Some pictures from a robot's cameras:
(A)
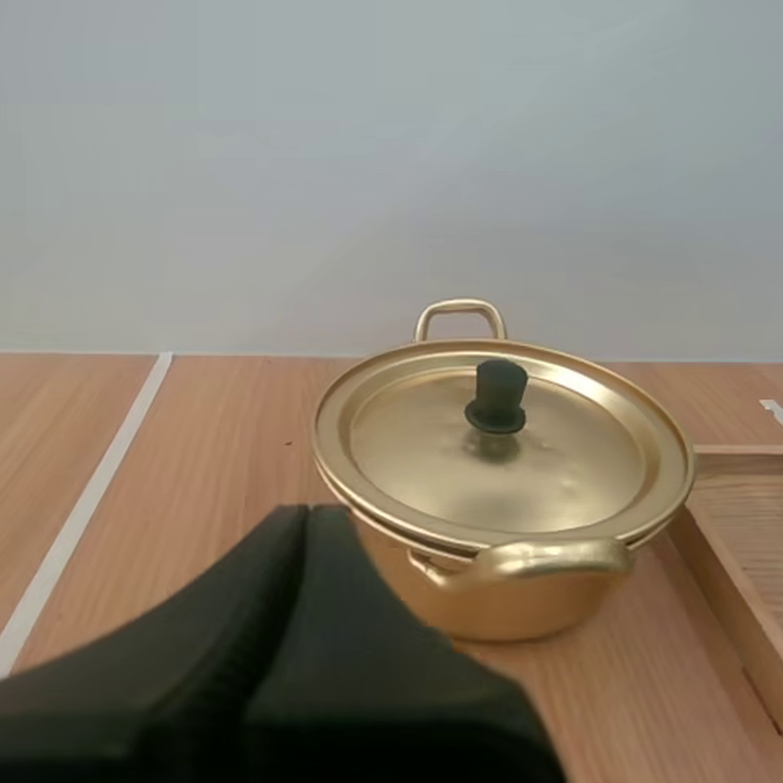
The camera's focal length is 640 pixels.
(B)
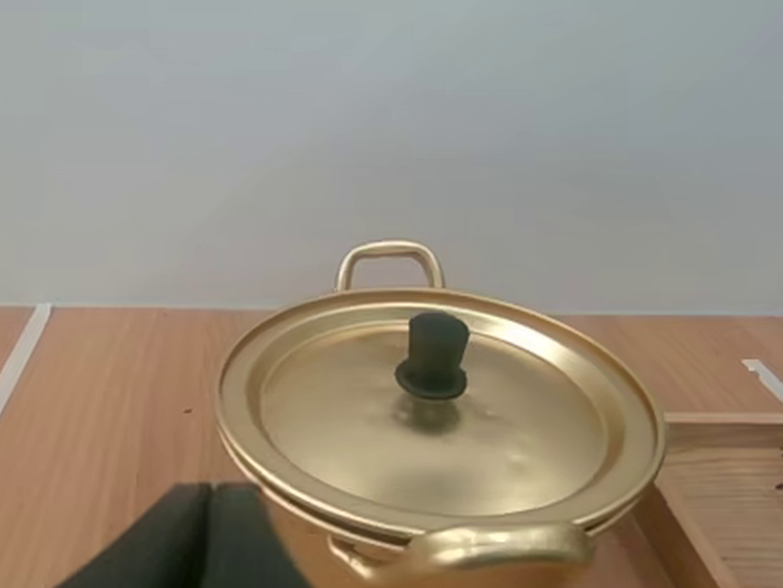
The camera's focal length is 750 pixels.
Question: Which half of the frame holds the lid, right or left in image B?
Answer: right

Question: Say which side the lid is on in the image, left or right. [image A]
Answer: right

